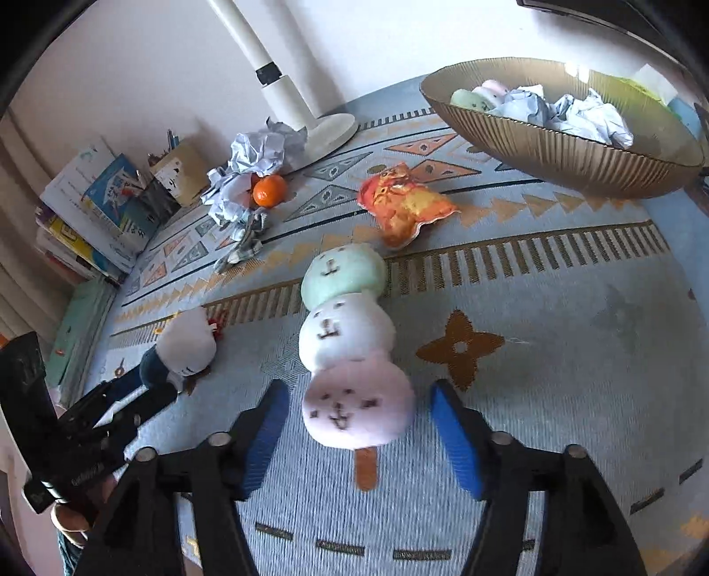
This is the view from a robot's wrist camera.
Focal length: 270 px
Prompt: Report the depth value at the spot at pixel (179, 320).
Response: approximately 0.185 meters

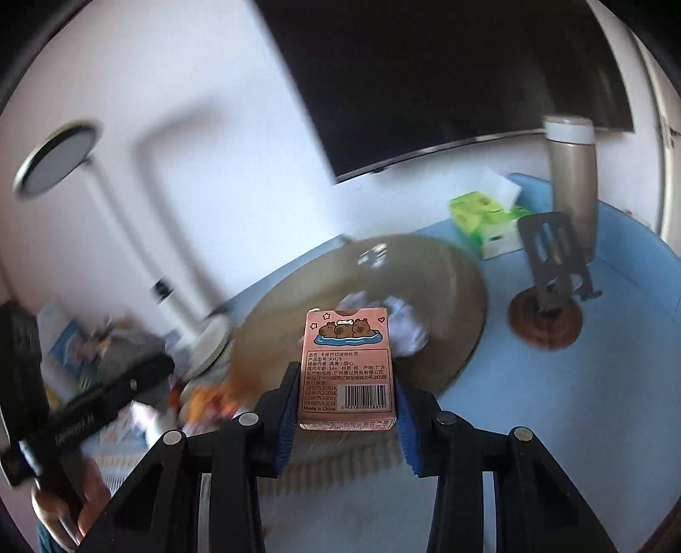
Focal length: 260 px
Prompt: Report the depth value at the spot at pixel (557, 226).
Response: approximately 0.190 meters

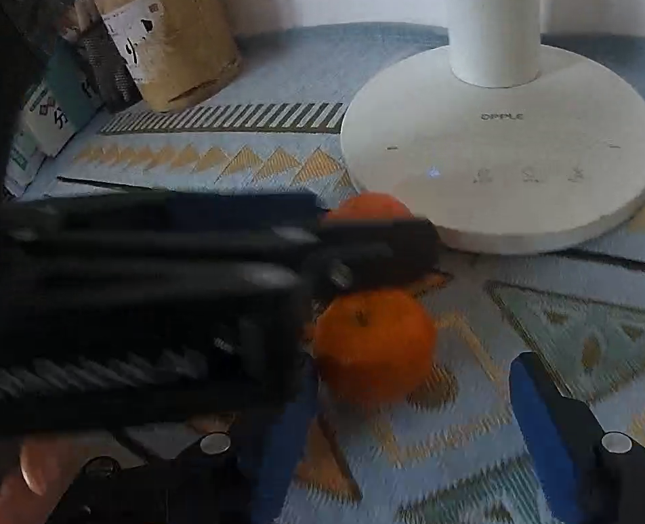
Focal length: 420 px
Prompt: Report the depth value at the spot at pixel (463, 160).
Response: approximately 0.165 meters

